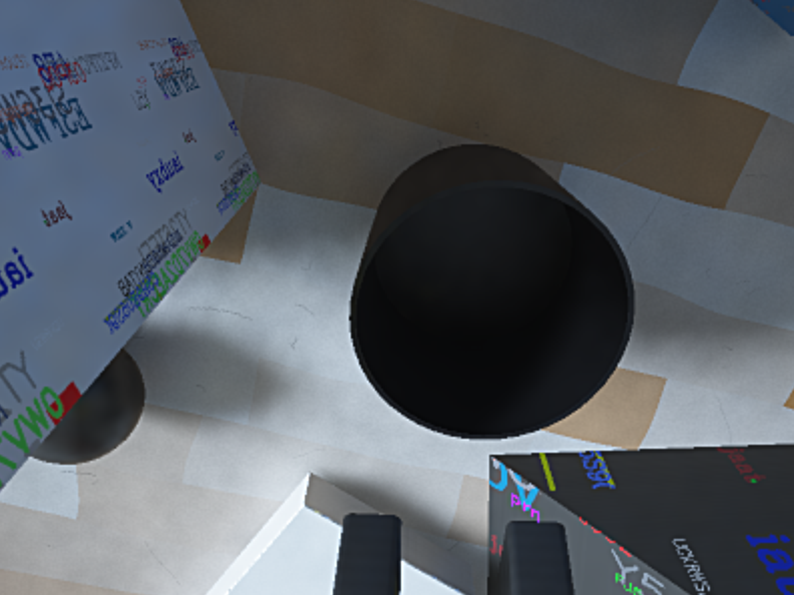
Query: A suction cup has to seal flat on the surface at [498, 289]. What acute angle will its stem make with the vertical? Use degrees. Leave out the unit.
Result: 0
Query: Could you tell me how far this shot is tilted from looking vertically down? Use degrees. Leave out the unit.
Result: 23
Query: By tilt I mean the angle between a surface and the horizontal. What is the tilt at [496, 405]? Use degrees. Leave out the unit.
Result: 88
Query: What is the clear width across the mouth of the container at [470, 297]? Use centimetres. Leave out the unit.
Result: 6.3
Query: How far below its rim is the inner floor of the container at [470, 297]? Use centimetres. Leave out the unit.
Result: 4.9
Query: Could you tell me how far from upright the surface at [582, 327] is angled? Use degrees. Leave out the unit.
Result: 2
